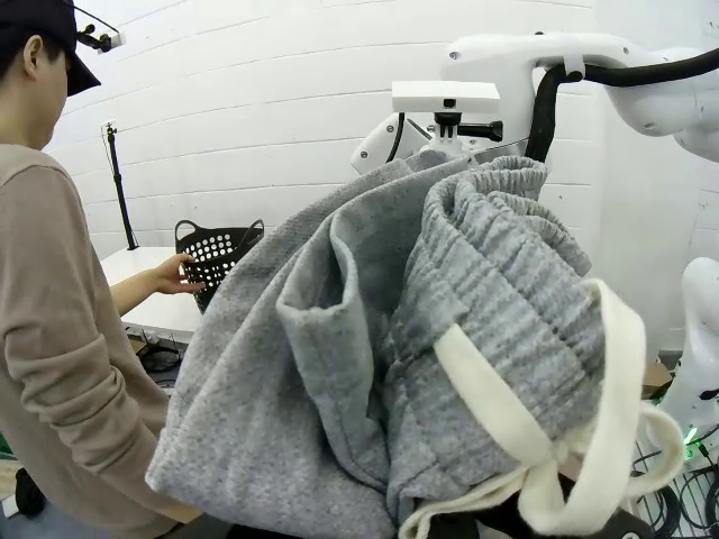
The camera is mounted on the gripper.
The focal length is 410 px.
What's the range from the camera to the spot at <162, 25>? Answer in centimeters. 152.2 cm, roughly.
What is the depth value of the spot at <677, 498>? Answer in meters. Close to 0.516 m.
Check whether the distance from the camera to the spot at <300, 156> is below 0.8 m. no
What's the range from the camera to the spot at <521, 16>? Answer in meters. About 1.326 m.
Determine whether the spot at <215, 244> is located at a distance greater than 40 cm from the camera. yes
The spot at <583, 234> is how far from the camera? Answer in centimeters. I'd estimate 157.0 cm.
